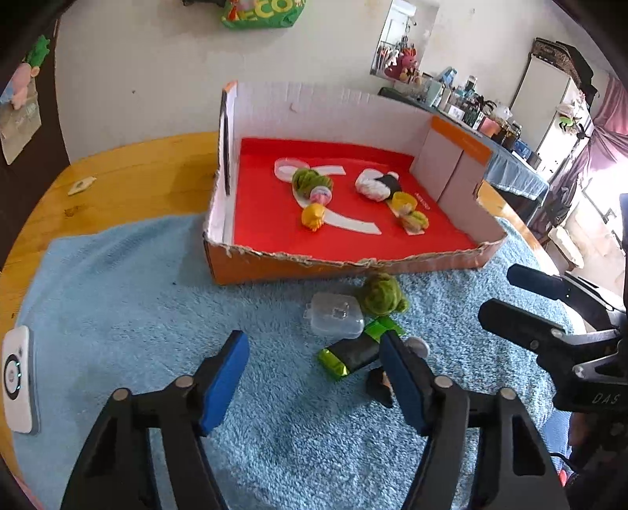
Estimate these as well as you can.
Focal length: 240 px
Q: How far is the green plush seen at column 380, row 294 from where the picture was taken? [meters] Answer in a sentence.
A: The camera sees the green plush seen at column 380, row 294 at a depth of 0.156 meters.
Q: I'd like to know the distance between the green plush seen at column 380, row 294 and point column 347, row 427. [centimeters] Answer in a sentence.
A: The real-world distance between the green plush seen at column 380, row 294 and point column 347, row 427 is approximately 8.9 centimeters.
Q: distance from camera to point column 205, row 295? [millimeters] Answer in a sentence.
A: From where the picture was taken, point column 205, row 295 is about 160 millimeters away.
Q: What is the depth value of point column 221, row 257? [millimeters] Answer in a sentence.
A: The z-distance from the camera to point column 221, row 257 is 137 millimeters.
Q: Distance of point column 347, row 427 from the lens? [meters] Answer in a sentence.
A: From the lens, point column 347, row 427 is about 0.123 meters away.
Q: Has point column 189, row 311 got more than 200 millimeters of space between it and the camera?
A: no
